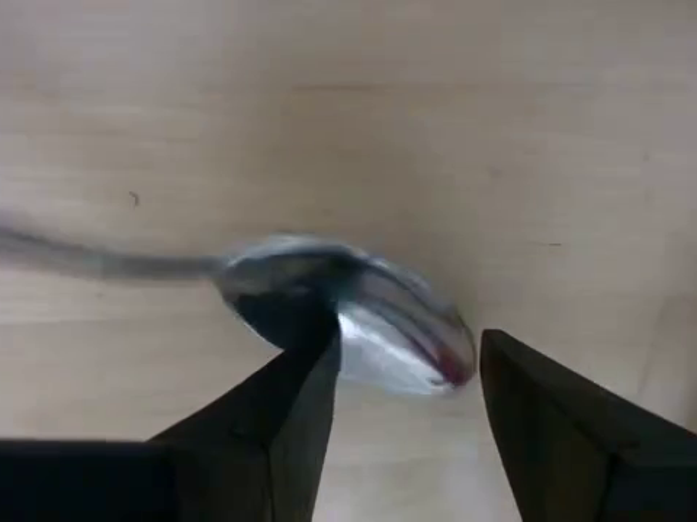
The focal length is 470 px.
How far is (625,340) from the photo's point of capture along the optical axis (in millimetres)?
118

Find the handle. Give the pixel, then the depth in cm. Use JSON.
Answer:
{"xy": [29, 245], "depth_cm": 10.0}

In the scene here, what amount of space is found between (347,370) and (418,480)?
0.048m

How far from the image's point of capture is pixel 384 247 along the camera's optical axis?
105 millimetres

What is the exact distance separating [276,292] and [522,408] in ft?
0.178

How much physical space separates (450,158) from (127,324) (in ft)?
0.267

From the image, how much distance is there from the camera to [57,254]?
0.332 feet

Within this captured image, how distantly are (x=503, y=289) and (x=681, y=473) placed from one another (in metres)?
0.066

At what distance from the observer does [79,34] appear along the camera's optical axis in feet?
0.281

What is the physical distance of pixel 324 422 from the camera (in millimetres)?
90

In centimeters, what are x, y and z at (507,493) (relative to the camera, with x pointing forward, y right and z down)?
(13.6, 4.7, 6.9)

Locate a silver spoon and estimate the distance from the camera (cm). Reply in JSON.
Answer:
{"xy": [334, 306], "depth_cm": 10.2}

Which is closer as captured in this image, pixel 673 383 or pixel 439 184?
pixel 439 184

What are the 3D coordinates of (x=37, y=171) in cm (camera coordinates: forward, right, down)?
(9.4, -6.2, -1.8)

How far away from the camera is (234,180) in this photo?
9.7 cm

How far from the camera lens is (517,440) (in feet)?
0.272

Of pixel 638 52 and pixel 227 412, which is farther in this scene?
pixel 638 52

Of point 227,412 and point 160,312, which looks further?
point 160,312

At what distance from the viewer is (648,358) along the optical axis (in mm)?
121
